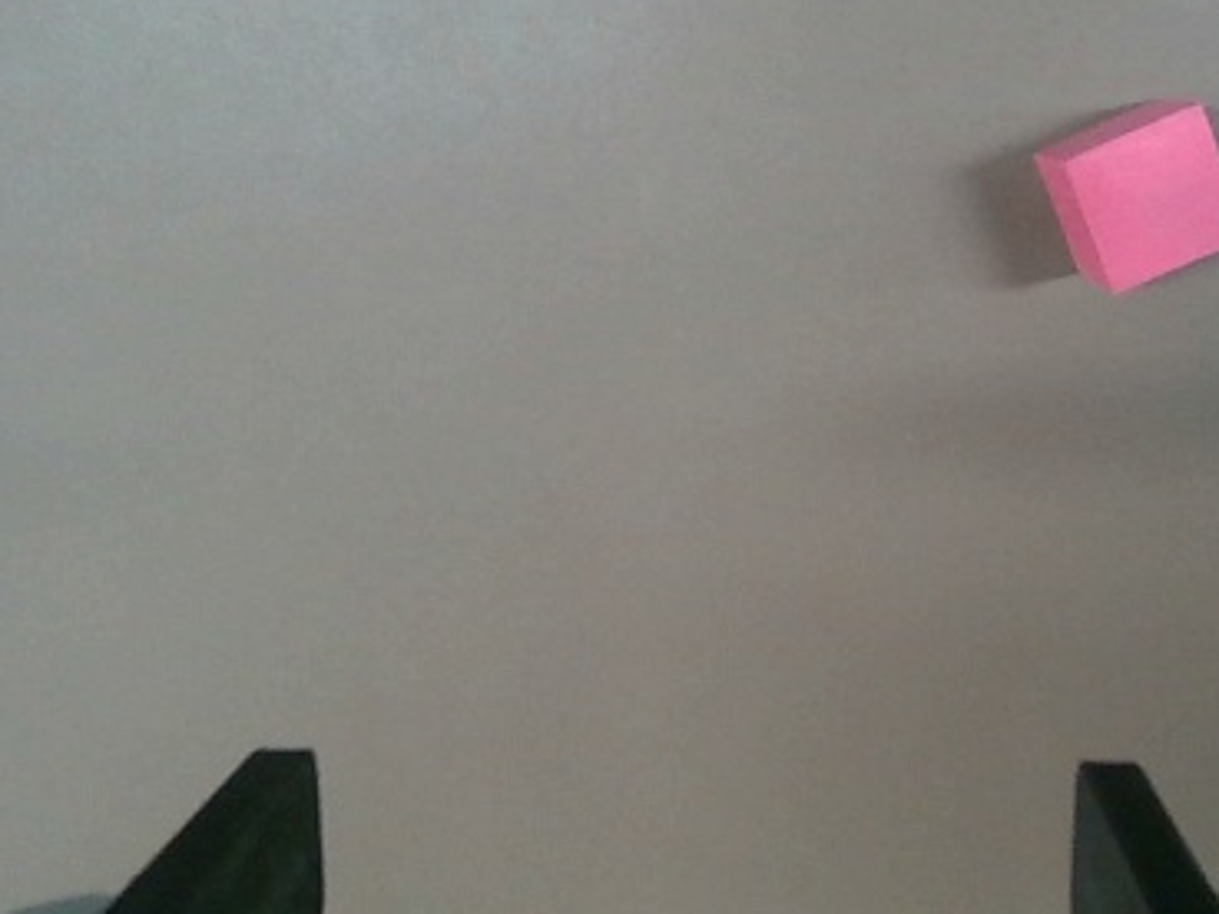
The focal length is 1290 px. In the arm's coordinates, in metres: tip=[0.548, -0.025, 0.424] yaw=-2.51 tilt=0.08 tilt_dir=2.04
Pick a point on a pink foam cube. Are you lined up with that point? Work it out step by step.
Pink foam cube: pixel (1141, 187)
Going straight down, the gripper lands at: (768, 331)
Offset right in the image ≈ 0.152 m
Offset up in the image ≈ 0.065 m
Image right, in the arm's axes = (cos(yaw), sin(yaw)) = (cos(-2.51), sin(-2.51)) = (-0.807, -0.590)
Image up, in the arm's axes = (-sin(yaw), cos(yaw)) = (0.590, -0.807)
Move = offset right × image right + offset up × image up = 0.152 × (-0.807, -0.590) + 0.065 × (0.590, -0.807) = (-0.084, -0.142) m
Goal = tip + move = (0.548, -0.025) + (-0.084, -0.142) = (0.464, -0.167) m
Length of the move = √((-0.084)² + (-0.142)²) = 0.165 m
Lined up (within 0.02 m)? 0.165 ≥ 0.02, so no
